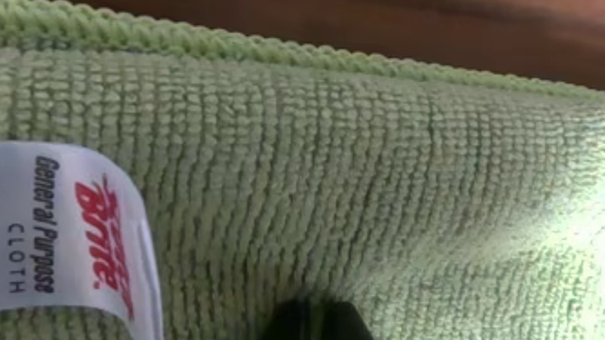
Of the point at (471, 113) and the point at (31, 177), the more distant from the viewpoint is the point at (471, 113).
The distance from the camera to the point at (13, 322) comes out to 7.7 cm.
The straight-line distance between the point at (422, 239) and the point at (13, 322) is 5.9 cm.
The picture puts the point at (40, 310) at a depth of 7.8 cm.
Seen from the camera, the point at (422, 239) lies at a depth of 9.4 cm.
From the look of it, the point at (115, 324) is 8.2 cm from the camera.
